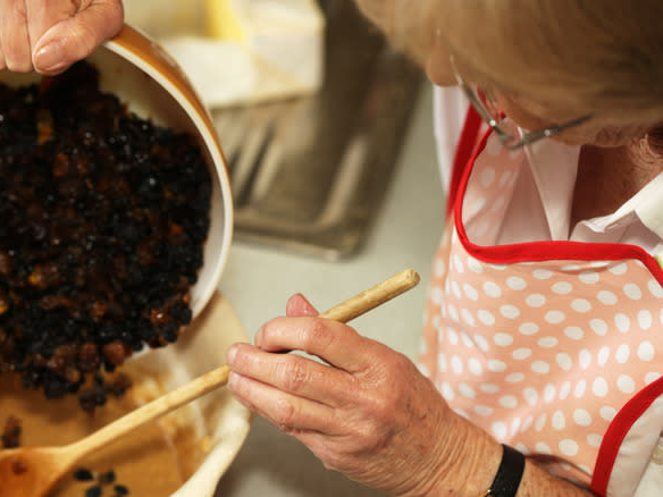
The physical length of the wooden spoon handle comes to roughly 24.3 cm.
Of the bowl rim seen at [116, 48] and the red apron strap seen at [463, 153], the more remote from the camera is the red apron strap.
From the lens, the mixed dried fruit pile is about 76.4 cm away.
